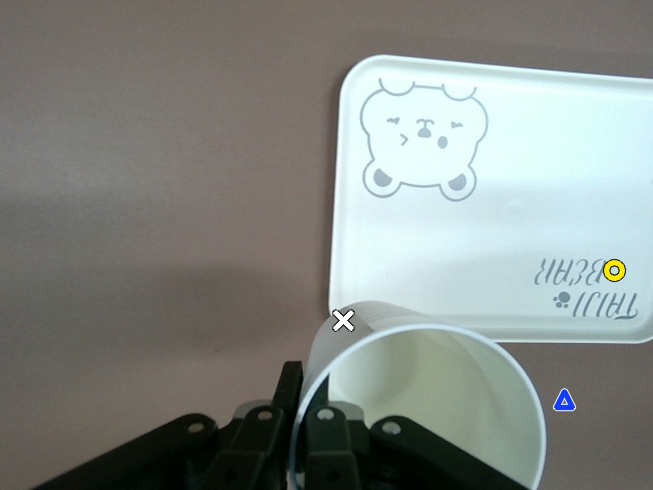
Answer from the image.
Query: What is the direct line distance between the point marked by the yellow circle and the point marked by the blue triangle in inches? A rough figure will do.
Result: 5
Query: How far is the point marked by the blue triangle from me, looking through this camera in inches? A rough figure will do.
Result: 14
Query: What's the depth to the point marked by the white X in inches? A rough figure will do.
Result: 7
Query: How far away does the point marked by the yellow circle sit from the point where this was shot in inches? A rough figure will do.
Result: 14
